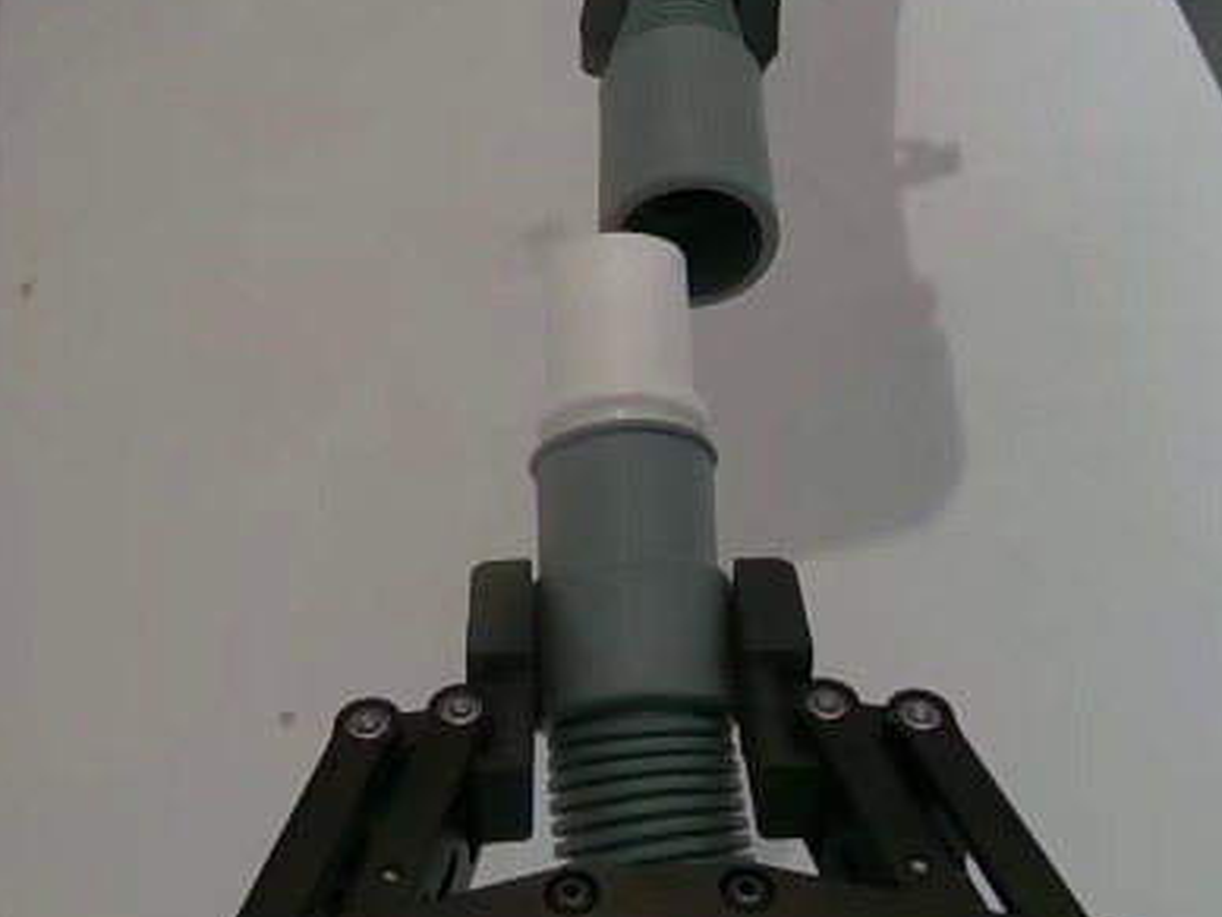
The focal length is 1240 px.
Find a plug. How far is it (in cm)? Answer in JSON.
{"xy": [622, 329], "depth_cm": 17.7}
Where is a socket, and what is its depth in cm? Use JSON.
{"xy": [694, 178], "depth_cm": 18.9}
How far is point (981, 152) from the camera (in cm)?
33.8
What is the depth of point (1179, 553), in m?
0.284
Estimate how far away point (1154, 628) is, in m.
0.280
